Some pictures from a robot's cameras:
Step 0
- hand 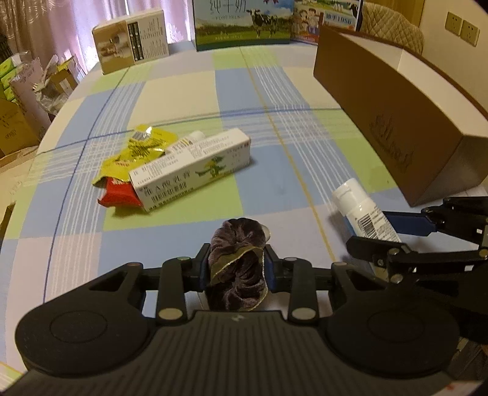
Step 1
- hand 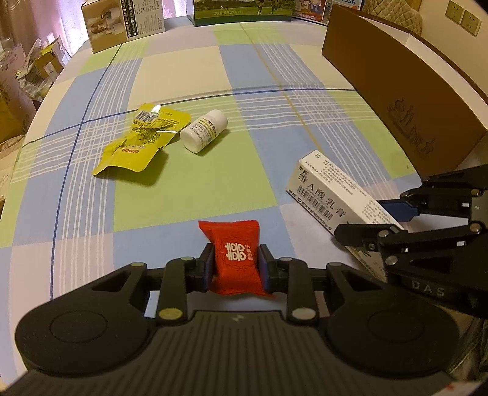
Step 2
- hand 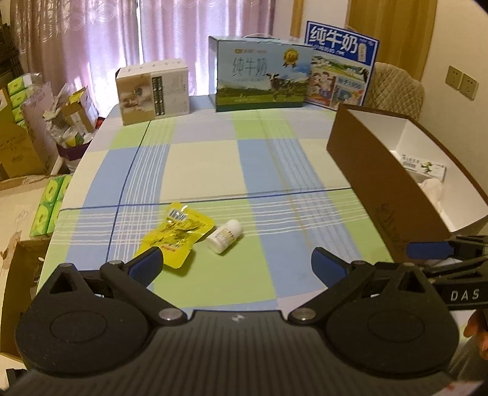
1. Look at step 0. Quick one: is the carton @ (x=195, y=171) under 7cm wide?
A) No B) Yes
B
